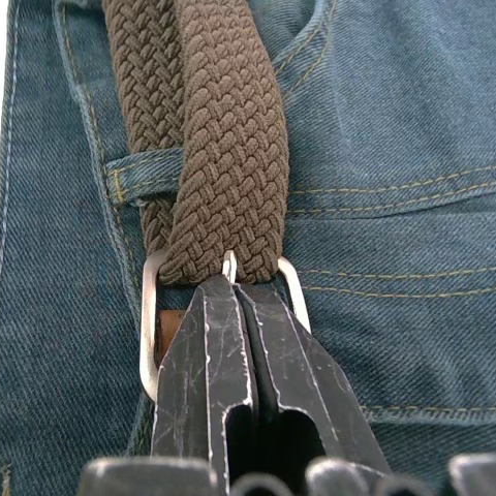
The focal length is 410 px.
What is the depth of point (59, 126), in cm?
12.5
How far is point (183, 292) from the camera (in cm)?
10.3
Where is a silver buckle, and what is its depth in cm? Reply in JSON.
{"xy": [154, 262], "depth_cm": 10.2}
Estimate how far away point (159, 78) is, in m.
0.113
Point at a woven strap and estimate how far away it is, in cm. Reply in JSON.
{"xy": [190, 57], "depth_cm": 10.6}
